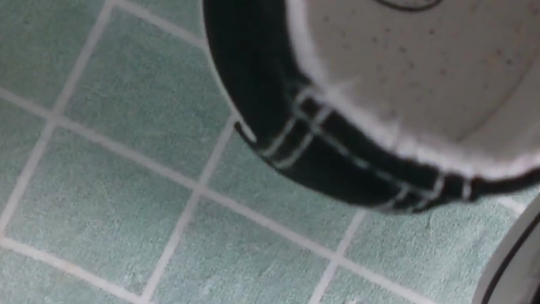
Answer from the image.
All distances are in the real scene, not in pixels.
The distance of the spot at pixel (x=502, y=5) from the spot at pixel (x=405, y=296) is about 0.118 metres.
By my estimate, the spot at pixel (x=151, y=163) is 0.221 metres from the camera.
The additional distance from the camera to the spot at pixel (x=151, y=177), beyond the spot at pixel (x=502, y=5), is 0.089 metres.
